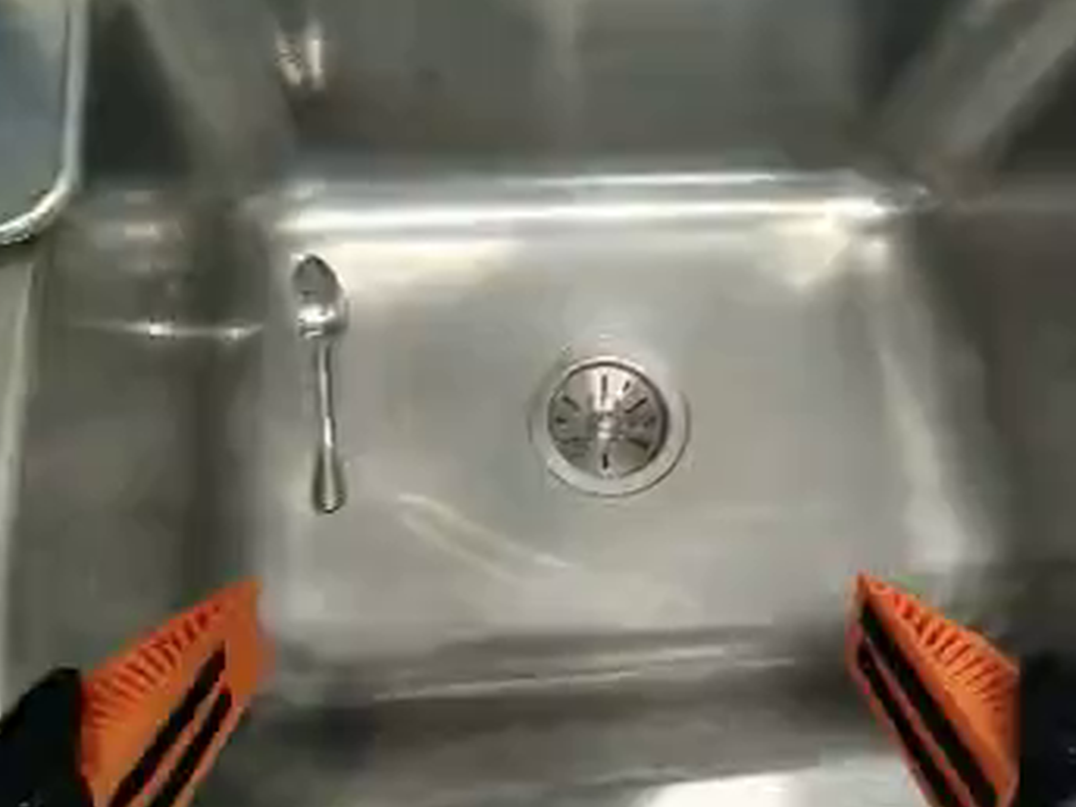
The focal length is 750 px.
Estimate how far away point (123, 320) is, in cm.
35.9
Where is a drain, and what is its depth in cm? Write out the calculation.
Pixel: (605, 423)
Opposite edges: (541, 394), (676, 461)
Size in pixels = √((676 - 541)² + (461 - 394)²) = 151 px
True size ≈ 10.4 cm
Depth = focal length × true size / size in pixels = 750 × 10.4 / 151 = 51.7 cm
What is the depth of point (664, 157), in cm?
54.4
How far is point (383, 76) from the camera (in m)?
0.463
